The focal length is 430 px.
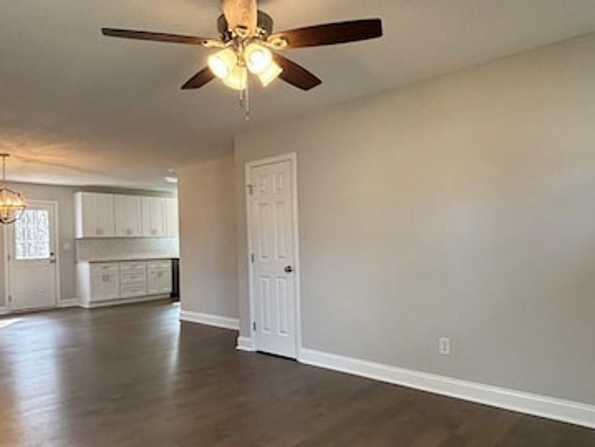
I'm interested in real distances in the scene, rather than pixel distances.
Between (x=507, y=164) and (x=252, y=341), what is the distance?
329 centimetres

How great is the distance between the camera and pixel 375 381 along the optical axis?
3793 millimetres

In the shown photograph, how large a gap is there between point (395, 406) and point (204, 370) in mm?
1948

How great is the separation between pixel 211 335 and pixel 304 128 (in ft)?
10.4

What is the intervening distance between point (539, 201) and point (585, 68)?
887 mm

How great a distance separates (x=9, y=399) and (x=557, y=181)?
4.51 metres

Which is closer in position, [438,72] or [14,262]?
[438,72]

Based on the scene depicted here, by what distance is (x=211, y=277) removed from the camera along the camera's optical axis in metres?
6.70

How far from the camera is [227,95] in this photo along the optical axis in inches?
150

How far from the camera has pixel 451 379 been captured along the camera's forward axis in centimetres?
342

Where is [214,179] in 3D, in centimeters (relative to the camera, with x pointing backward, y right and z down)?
(-664, -129, -66)

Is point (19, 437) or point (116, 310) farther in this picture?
point (116, 310)

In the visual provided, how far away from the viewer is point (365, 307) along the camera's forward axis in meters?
3.96

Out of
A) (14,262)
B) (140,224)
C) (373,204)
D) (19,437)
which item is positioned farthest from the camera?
(140,224)

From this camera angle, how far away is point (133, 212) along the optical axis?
30.5ft

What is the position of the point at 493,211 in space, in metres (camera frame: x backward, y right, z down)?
(-3.27, 1.44, -0.08)

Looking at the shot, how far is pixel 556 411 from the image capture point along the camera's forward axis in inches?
117

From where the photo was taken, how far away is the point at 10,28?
2.54 m

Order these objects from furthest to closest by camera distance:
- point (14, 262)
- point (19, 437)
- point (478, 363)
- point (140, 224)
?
point (140, 224)
point (14, 262)
point (478, 363)
point (19, 437)

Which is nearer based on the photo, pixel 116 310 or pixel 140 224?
pixel 116 310

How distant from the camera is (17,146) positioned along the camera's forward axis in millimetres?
5245

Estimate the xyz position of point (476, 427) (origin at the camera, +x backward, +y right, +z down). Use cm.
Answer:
(-285, 119, 137)

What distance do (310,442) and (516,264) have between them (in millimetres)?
1912
